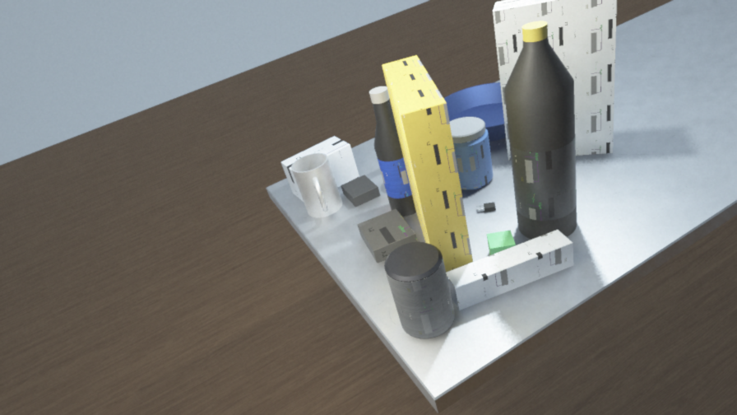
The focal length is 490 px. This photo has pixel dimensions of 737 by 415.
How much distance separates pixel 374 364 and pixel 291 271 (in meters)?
0.662

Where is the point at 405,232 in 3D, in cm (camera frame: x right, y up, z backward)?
(6.0, -4.1, -80.3)

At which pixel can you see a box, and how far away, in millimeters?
(386, 234), 812 millimeters

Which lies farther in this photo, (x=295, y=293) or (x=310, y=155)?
(x=295, y=293)

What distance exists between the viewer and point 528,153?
67.0 cm

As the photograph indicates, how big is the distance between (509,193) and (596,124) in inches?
7.81

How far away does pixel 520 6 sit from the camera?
79.5cm

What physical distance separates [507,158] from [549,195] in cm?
28.5

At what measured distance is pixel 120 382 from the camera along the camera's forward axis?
178.6cm

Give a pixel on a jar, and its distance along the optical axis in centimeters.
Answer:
(471, 152), 86.0 centimeters

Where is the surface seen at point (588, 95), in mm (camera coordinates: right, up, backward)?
(379, 193, -846)

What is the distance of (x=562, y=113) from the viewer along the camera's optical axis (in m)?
0.632

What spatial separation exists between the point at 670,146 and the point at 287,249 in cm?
166.2

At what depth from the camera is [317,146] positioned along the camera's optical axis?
104.3 cm

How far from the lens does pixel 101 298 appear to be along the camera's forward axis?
7.449 feet

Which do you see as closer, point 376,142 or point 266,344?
point 376,142

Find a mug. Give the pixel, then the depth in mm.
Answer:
[317,184], 889 mm

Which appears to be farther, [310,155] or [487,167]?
[310,155]

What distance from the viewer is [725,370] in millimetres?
1278

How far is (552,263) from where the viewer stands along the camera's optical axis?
2.214ft
